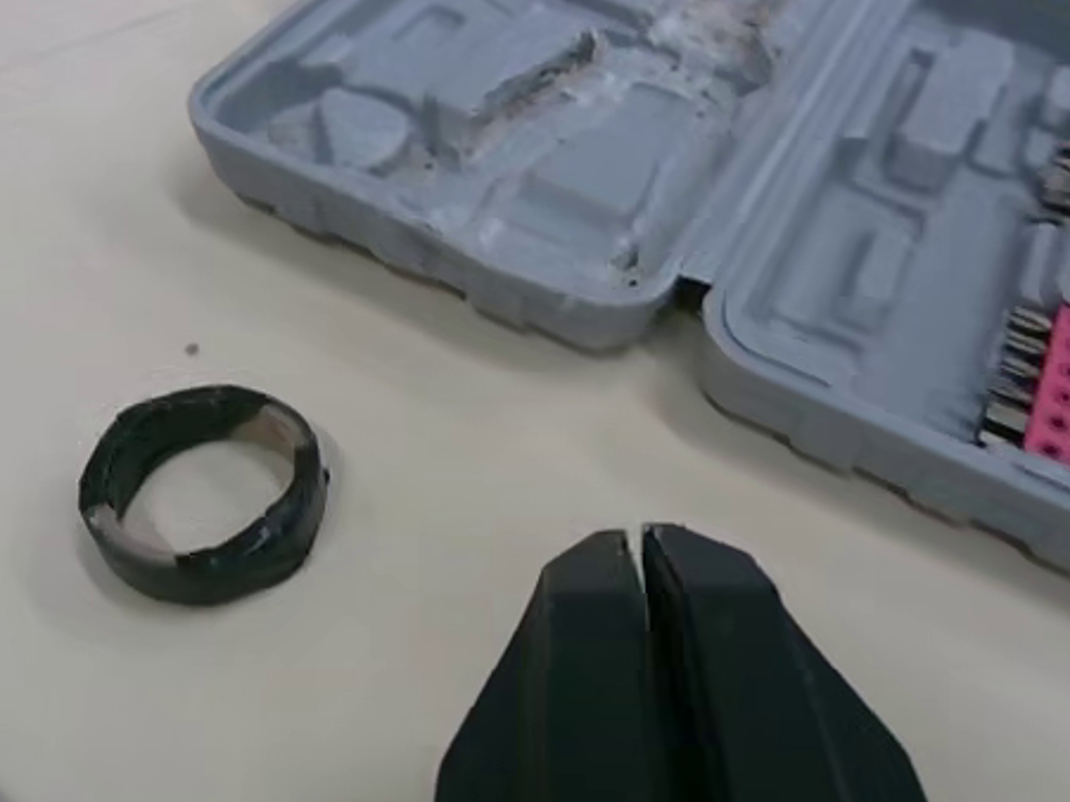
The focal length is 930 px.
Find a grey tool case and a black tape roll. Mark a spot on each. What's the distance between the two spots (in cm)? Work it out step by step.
Grey tool case: at (565, 112), depth ≈ 25.0 cm
Black tape roll: at (266, 551), depth ≈ 16.6 cm
Gap in the image plane ≈ 12.4 cm
Depth gap = 25.0 - 16.6 = 8.4 cm
Distance = √(gap in the image plane² + depth gap²) = √(12.4² + 8.4²) = 15.0 cm
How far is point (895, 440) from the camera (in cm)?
17.5
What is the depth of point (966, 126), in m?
0.236
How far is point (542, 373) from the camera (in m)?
0.200
